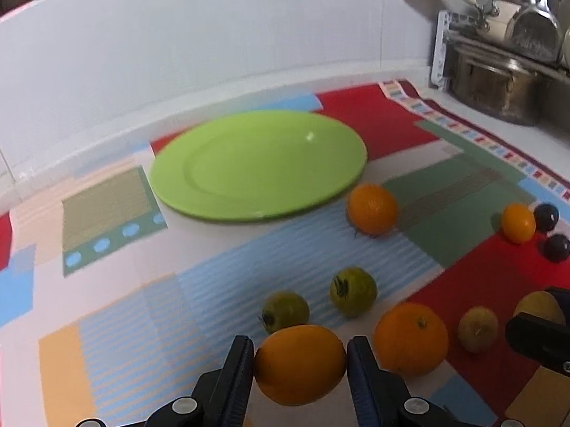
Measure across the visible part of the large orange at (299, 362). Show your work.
Actual size ≈ 2.8 cm
Opposite edges: (290, 327), (309, 402)
Size in pixels = √((309 − 290)² + (402 − 327)²) = 77 px
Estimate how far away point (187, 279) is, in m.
0.22
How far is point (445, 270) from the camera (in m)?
0.22
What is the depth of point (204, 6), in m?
0.29
